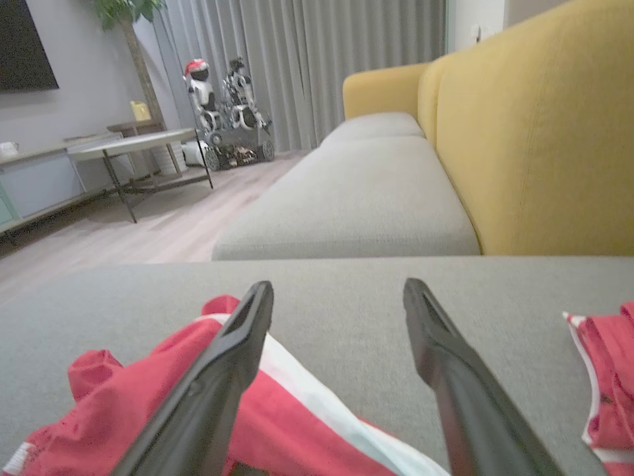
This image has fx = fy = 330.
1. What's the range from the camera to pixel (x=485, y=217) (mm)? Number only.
603
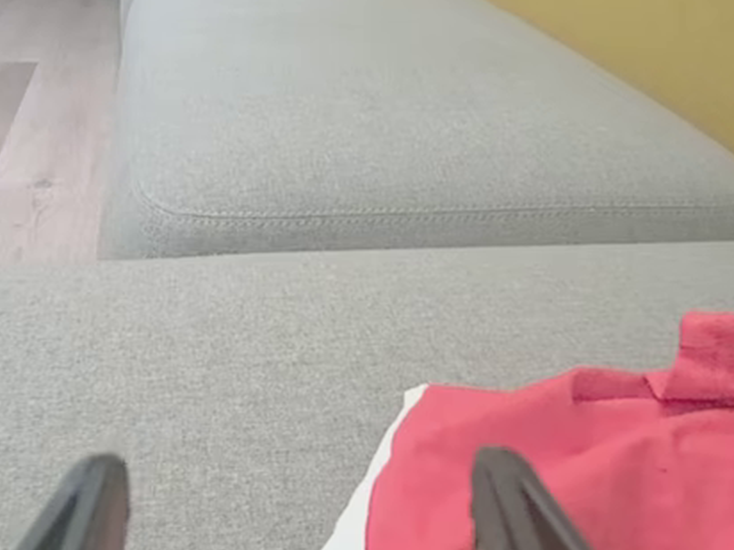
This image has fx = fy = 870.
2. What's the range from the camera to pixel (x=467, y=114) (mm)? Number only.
794
